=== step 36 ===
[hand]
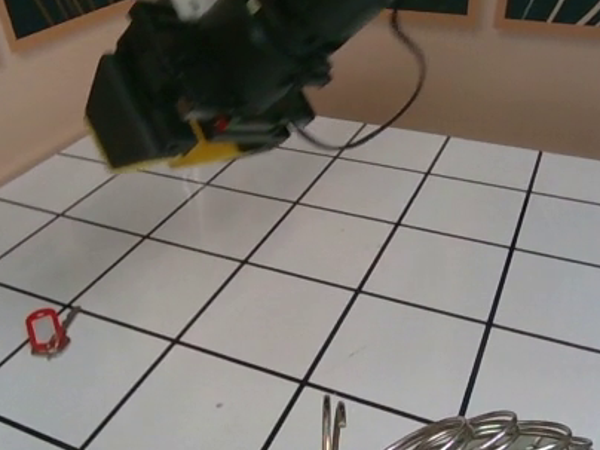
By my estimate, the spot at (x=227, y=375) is 384 millimeters from the camera.
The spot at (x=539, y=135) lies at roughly 697 millimeters from the camera.
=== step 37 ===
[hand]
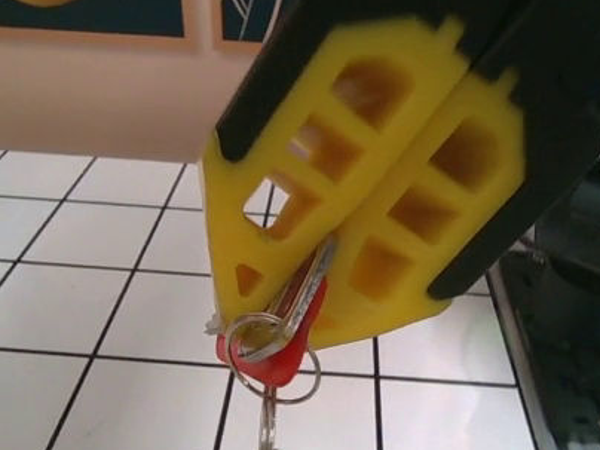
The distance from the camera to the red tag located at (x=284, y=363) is 97 millimeters.
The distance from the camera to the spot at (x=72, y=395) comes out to 379 millimeters.
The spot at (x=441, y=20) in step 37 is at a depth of 86 millimeters.
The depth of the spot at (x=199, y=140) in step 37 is 726 millimeters.
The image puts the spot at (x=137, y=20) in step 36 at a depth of 285 millimeters.
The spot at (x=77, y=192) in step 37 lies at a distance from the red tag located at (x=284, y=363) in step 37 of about 546 millimeters.
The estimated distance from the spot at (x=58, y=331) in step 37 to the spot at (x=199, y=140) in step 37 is 351 millimeters.
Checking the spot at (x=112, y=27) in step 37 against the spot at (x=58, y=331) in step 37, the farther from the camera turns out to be the spot at (x=112, y=27) in step 37.
